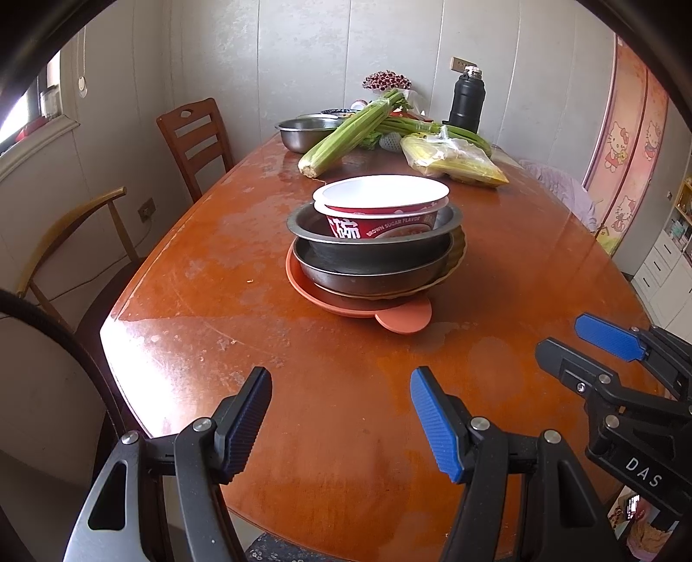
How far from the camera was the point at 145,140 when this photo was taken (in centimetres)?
76.1

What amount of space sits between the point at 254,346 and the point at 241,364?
0.019 metres

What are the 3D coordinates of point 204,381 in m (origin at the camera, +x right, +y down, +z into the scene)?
(-0.105, 0.060, 0.175)

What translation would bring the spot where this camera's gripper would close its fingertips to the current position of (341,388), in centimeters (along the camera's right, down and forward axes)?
(-0.2, 2.6, 5.0)

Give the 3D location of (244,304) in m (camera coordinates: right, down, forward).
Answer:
(-0.089, 0.002, 0.227)

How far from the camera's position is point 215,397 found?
6.61 inches

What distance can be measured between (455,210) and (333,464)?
20.6 centimetres

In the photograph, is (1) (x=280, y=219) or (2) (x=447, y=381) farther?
(1) (x=280, y=219)

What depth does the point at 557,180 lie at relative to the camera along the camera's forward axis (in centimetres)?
95.0

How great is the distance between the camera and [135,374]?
0.557ft

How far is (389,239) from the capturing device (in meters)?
0.166

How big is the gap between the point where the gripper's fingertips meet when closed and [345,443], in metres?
0.061

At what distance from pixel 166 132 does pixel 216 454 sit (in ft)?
3.526

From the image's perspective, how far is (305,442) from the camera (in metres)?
0.153

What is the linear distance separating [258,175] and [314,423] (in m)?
0.435

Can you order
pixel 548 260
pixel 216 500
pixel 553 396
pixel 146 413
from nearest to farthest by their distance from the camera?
pixel 216 500, pixel 146 413, pixel 553 396, pixel 548 260

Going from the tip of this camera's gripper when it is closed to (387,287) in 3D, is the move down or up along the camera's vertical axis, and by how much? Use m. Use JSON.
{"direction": "up", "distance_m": 0.045}

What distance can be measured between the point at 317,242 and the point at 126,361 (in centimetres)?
20.1

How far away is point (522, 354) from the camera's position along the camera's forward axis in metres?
0.202

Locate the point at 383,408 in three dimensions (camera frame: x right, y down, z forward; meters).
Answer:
(0.027, 0.073, 0.172)

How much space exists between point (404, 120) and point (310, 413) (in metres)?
0.642

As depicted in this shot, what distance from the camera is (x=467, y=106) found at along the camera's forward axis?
0.588m

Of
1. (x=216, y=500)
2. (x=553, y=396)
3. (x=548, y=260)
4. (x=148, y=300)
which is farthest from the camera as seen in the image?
(x=548, y=260)

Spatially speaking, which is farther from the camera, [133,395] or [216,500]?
[133,395]

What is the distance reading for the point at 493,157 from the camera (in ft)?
2.261

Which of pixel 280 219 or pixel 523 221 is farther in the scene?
pixel 523 221

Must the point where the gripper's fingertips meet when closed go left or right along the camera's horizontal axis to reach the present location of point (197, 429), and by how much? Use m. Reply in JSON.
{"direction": "left", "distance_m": 0.047}
